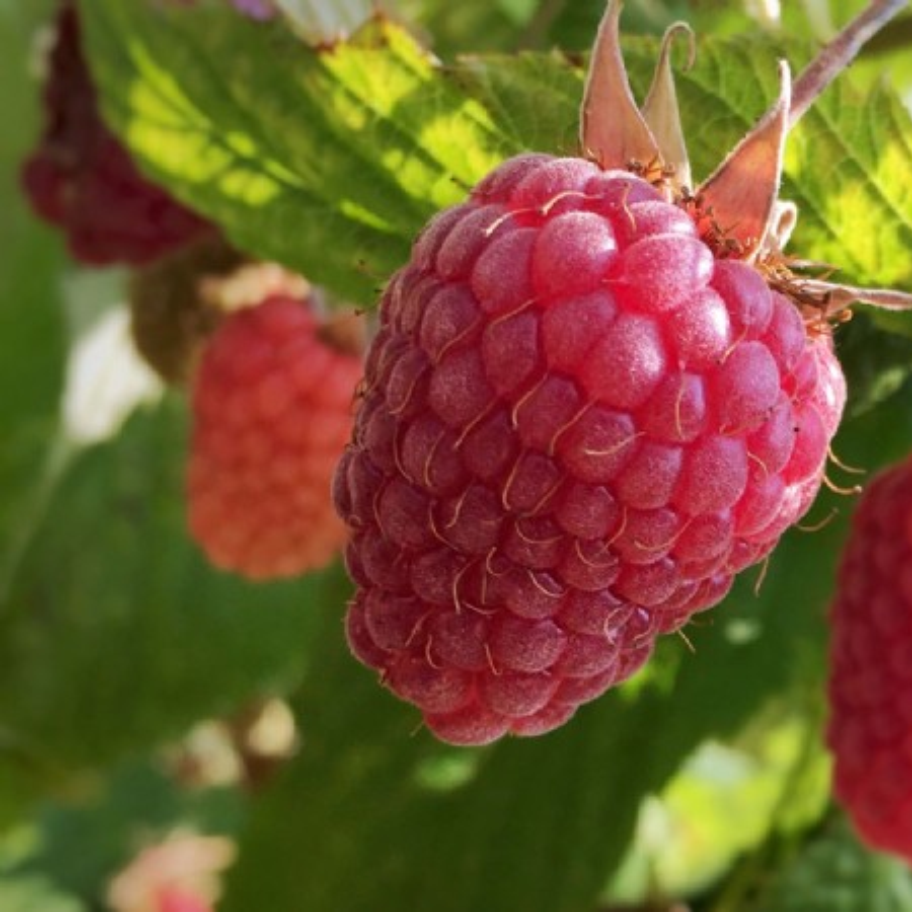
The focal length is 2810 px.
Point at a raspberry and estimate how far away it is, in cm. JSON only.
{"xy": [566, 446], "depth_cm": 11.0}
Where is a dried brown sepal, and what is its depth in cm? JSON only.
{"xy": [750, 181], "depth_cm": 11.4}
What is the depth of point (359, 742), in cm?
15.8
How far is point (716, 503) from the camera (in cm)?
11.1
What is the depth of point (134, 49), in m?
0.150
